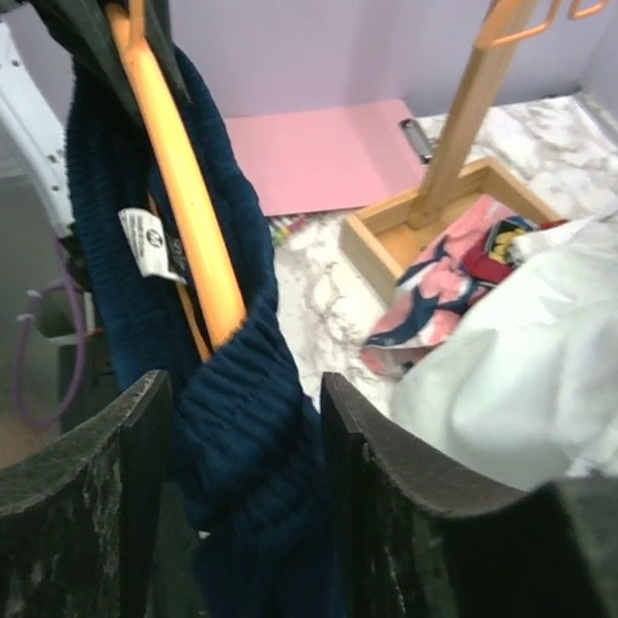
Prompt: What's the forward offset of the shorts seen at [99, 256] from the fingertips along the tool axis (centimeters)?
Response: About 12.6 centimeters along the axis.

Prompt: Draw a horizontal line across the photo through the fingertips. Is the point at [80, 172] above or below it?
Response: The point at [80, 172] appears above the fingertips in the photo.

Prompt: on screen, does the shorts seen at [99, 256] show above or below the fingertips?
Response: In the image, the shorts seen at [99, 256] is above the fingertips.

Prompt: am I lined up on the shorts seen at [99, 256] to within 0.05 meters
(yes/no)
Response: no

